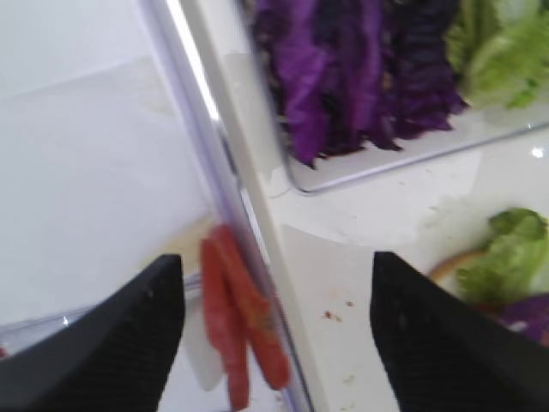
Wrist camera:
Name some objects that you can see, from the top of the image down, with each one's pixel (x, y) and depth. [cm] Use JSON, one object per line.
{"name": "green lettuce", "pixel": [499, 49], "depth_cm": 20.0}
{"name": "purple cabbage", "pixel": [345, 73], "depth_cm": 20.3}
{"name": "clear plastic container", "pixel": [473, 129], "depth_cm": 24.2}
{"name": "green lettuce", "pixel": [514, 266], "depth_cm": 24.3}
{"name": "purple cabbage", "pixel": [529, 317], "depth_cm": 21.6}
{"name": "red sausage", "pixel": [225, 325], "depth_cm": 21.8}
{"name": "red sausage", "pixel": [266, 345], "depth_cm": 21.4}

